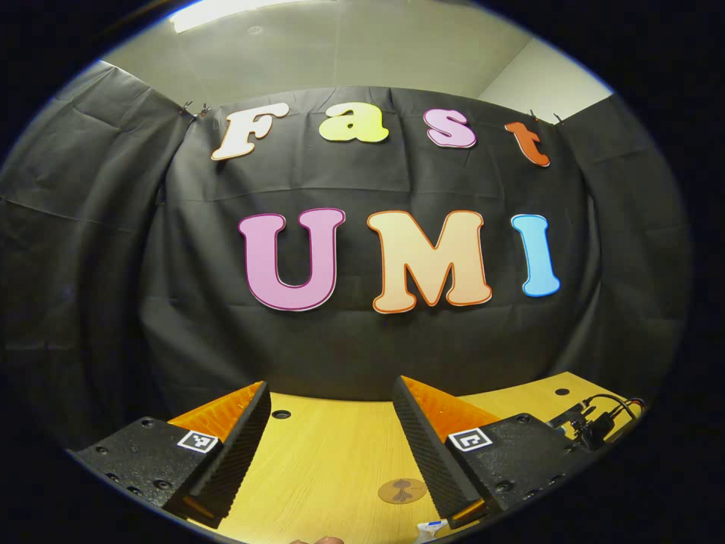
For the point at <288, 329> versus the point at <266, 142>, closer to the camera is the point at <288, 329>.
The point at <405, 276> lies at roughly 24.5 inches from the camera.
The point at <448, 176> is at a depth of 26.3 inches.
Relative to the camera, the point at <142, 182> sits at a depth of 21.8 inches.
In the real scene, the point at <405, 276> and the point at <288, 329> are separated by 13.7 inches, point to point.
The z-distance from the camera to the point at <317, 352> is 24.0 inches.
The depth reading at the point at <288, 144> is 27.3 inches.
